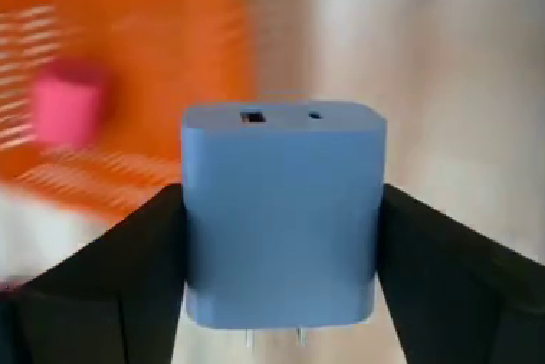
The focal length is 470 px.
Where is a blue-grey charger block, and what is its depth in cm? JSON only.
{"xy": [282, 160], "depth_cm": 8.9}
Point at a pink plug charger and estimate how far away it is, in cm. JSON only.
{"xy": [71, 81], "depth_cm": 24.3}
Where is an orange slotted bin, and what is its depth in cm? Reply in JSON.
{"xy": [144, 19], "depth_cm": 23.6}
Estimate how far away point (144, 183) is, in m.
0.236
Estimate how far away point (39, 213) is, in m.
0.337
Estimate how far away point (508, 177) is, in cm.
18.3
